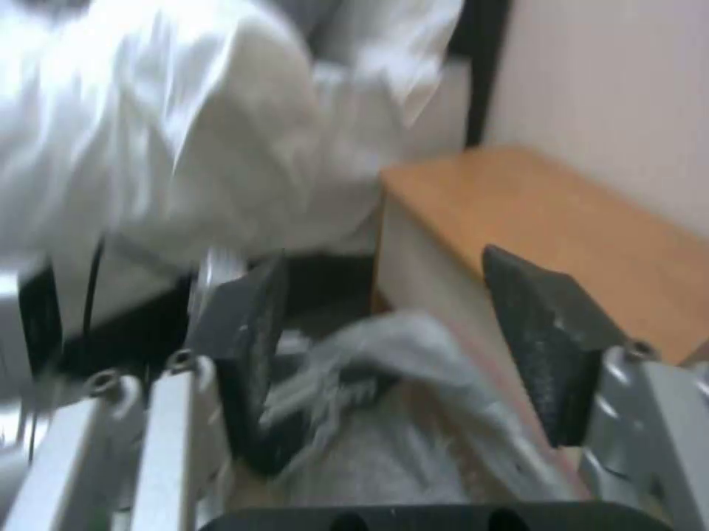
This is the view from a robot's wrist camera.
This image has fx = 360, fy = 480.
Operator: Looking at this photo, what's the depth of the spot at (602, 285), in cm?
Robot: around 44.9 cm
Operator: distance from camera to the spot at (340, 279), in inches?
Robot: around 27.5 in
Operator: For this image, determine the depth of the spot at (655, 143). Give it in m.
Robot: around 0.505 m
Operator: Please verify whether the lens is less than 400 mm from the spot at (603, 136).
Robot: no
